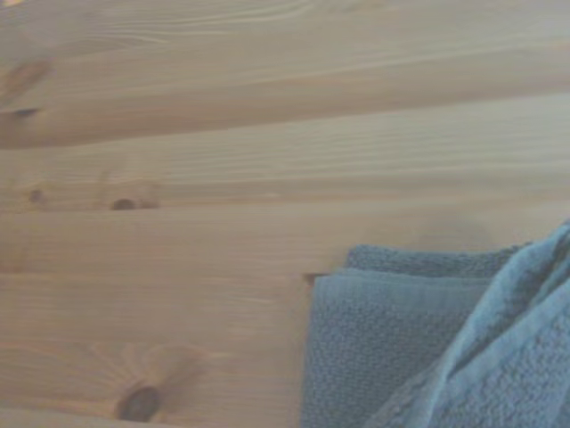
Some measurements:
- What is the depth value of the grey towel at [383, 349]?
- 21.3 centimetres
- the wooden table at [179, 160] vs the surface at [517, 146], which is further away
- The wooden table at [179, 160]
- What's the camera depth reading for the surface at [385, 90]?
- 32.9 centimetres
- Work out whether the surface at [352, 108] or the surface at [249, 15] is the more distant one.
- The surface at [249, 15]
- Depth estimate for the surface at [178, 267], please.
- 32.7 centimetres
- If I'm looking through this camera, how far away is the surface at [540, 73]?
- 30.5 centimetres
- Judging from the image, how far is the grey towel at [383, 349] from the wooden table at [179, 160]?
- 19.8 centimetres
